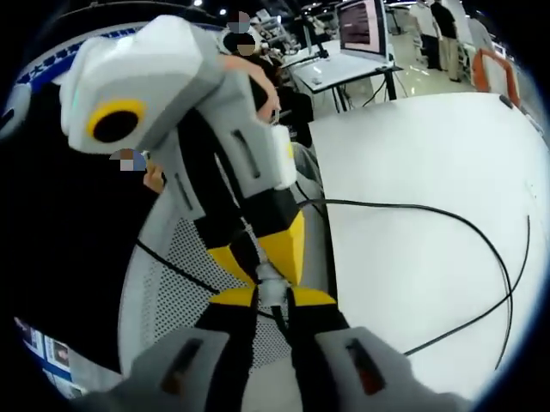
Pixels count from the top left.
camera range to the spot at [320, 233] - 33 cm
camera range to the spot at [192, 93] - 6 cm
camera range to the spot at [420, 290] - 18 cm
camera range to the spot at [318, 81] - 40 cm
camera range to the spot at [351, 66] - 38 cm
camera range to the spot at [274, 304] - 10 cm
